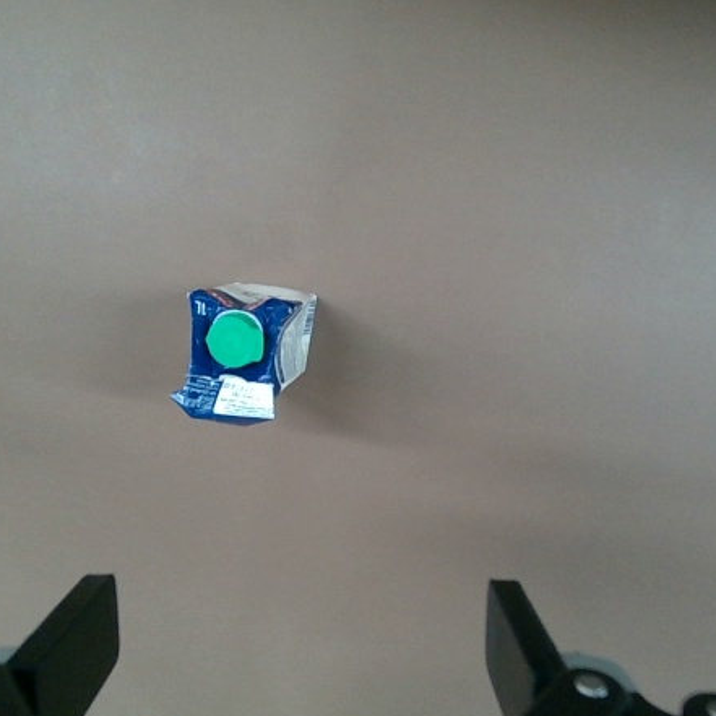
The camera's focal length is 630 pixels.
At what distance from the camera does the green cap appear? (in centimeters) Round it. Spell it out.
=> thirty-seven centimetres
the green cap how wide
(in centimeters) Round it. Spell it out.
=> three centimetres
